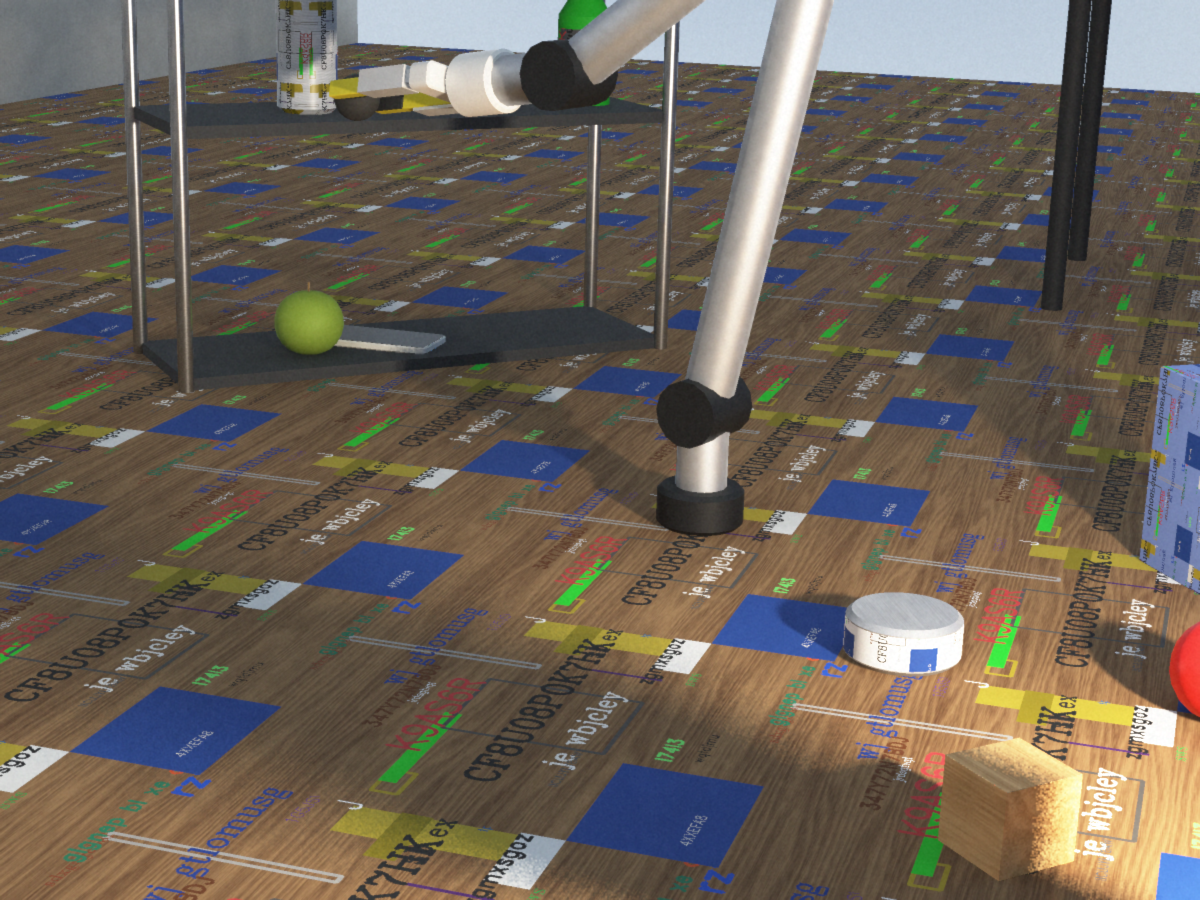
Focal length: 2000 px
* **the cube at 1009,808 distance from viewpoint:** 3.7 feet
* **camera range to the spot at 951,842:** 3.8 feet
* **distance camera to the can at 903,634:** 4.6 feet
